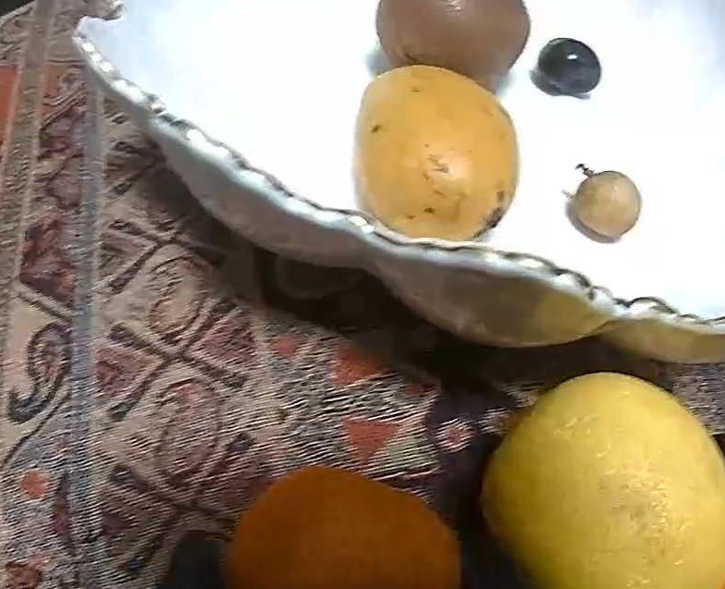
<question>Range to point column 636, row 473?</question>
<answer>about 9.3 centimeters</answer>
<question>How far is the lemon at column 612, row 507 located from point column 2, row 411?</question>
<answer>about 15.2 centimeters</answer>
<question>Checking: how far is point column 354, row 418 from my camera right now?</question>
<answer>about 14.5 centimeters</answer>
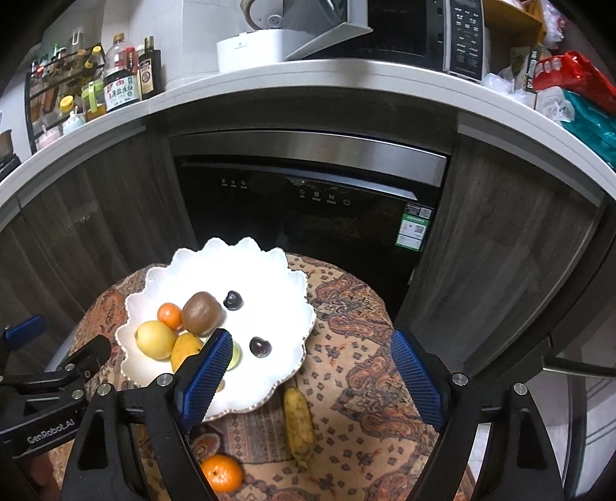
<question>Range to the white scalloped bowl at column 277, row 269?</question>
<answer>about 35.5 centimeters</answer>
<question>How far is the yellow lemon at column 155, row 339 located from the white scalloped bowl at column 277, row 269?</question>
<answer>about 20.6 centimeters</answer>
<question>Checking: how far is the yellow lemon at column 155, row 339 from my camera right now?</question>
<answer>about 25.3 centimeters</answer>
